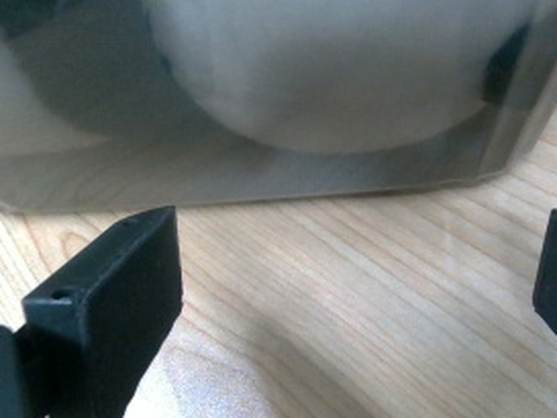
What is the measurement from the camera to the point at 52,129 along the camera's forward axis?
108mm

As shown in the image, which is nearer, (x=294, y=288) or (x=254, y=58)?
(x=254, y=58)

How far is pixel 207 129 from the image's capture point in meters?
0.105

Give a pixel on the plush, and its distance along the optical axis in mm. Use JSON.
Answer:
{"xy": [341, 60], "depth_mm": 83}

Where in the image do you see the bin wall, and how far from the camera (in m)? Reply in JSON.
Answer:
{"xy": [188, 172], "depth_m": 0.113}

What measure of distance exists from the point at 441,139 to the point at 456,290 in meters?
0.040

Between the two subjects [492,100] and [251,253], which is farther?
[251,253]

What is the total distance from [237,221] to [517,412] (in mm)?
91

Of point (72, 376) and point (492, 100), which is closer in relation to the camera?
point (72, 376)

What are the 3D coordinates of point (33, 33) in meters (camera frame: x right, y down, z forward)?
(-0.043, -0.031, 0.082)

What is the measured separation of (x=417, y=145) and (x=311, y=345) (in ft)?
0.190

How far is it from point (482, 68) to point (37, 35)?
82 mm

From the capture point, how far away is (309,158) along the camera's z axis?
11.4 centimetres

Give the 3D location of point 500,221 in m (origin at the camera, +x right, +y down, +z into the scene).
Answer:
(0.063, 0.003, 0.120)

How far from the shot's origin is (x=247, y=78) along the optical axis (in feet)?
0.291

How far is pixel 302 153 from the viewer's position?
0.112m

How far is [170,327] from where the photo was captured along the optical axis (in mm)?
90

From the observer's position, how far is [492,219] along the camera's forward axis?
0.397 feet

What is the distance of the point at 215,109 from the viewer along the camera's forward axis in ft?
0.320
